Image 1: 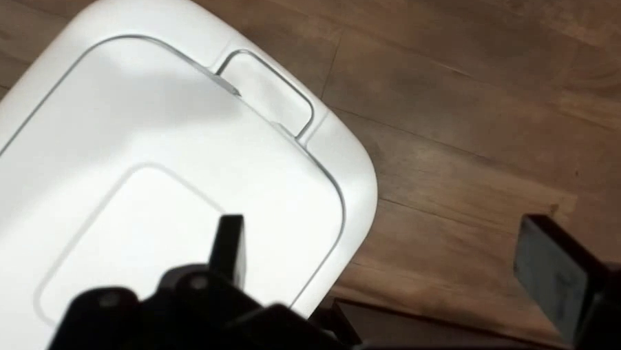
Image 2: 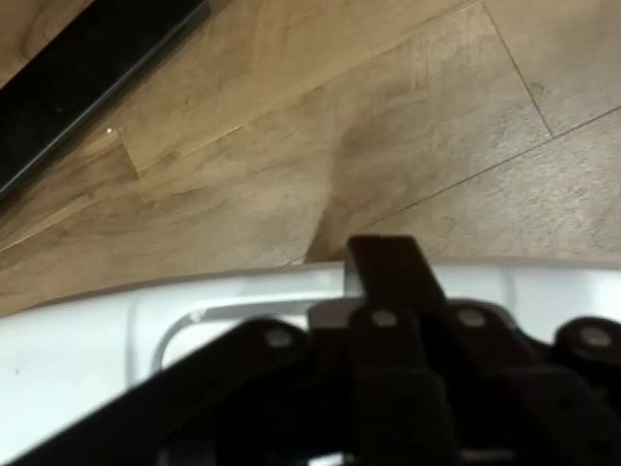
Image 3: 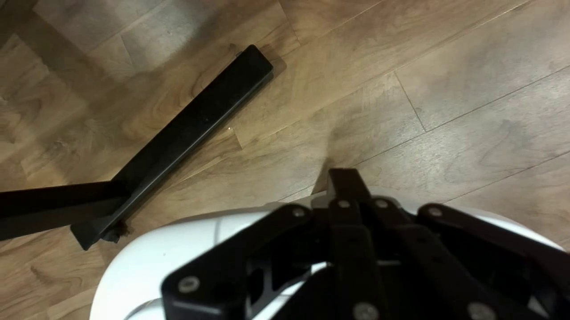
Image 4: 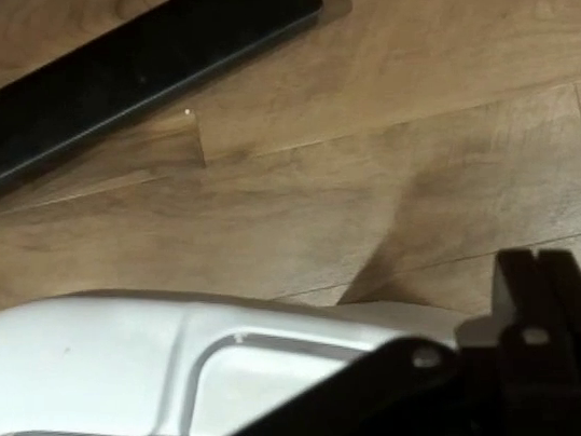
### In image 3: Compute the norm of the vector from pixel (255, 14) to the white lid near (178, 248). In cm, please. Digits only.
73.4

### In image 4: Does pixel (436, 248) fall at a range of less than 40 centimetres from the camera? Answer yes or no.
No

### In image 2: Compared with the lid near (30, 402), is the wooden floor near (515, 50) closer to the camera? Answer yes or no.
No

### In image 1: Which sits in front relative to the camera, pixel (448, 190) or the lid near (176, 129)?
lid near (176, 129)

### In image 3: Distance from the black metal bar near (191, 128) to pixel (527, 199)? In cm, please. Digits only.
73.2

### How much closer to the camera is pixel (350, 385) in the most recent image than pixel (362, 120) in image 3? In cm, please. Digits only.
63.4

